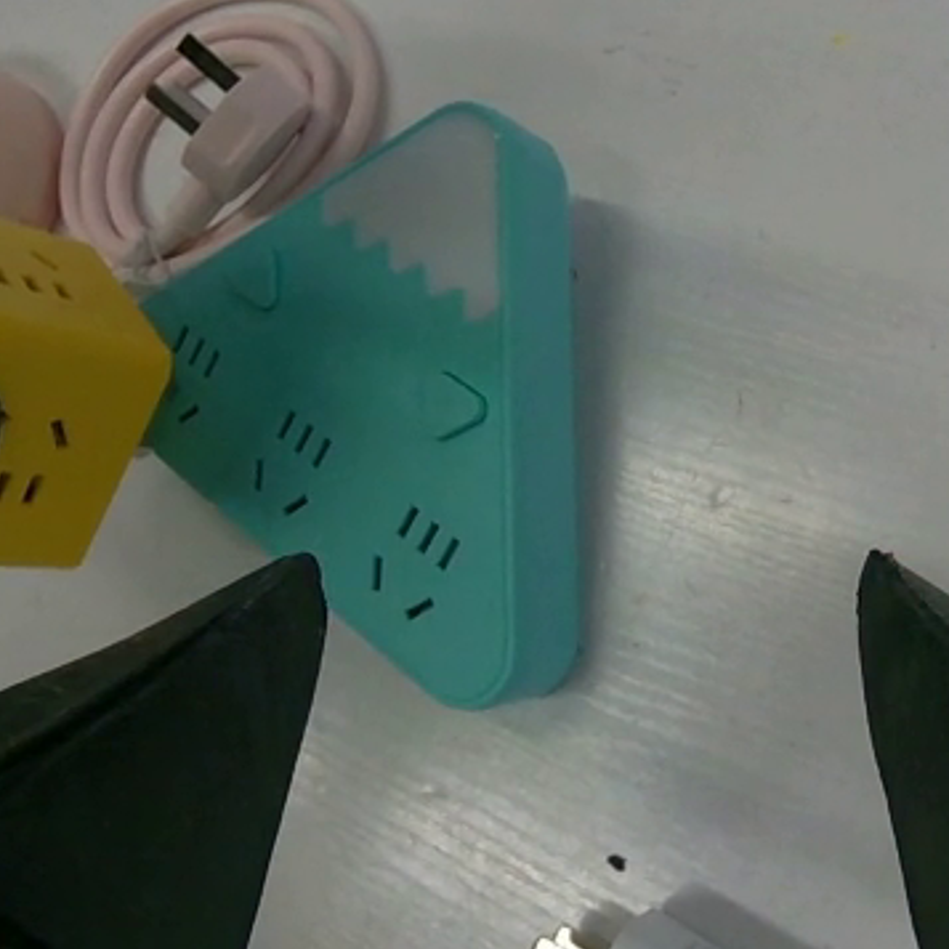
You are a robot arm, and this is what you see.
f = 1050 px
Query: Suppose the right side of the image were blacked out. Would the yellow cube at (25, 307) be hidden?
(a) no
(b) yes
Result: (a)
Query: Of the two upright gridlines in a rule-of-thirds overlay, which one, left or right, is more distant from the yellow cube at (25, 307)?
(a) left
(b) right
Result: (b)
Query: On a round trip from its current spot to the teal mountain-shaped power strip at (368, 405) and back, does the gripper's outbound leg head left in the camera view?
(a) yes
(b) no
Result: (a)
